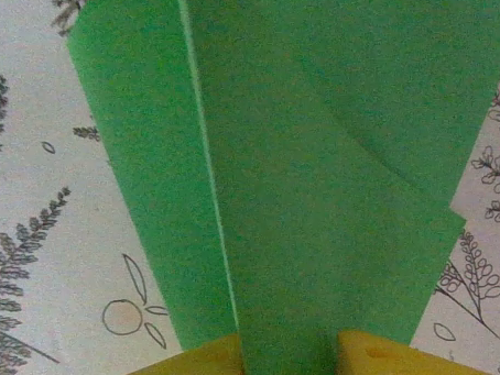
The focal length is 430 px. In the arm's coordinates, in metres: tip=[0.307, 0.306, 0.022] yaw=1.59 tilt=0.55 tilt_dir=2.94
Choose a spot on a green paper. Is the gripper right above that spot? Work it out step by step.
Green paper: pixel (127, 39)
Going straight down, the gripper lands at: (298, 353)
Gap right in the image ≈ -0.038 m
Gap up in the image ≈ 0.070 m
Image right, in the arm's axes = (cos(yaw), sin(yaw)) = (cos(1.59), sin(1.59)) = (-0.019, 1.000)
Image up, in the arm's axes = (-sin(yaw), cos(yaw)) = (-1.000, -0.019)
Move = gap right × image right + gap up × image up = -0.038 × (-0.019, 1.000) + 0.070 × (-1.000, -0.019) = (-0.069, -0.039) m
New position = tip + move = (0.307, 0.306) + (-0.069, -0.039) = (0.238, 0.267) m
Distance to move = √((-0.069)² + (-0.039)²) = 0.079 m
Lined up (within 0.02 m)? 0.079 ≥ 0.02, so no
